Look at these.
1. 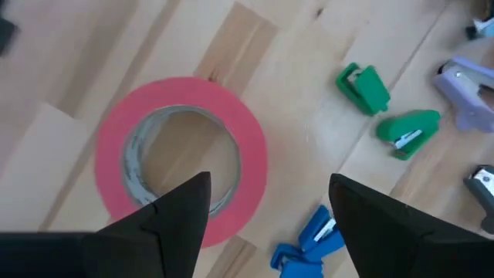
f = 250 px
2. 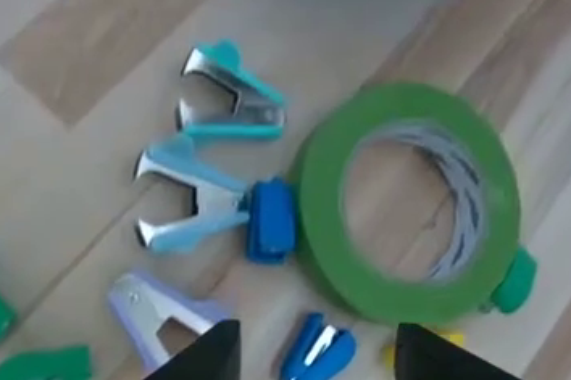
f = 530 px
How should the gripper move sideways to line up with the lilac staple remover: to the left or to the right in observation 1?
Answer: Right.
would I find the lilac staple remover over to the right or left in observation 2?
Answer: Left.
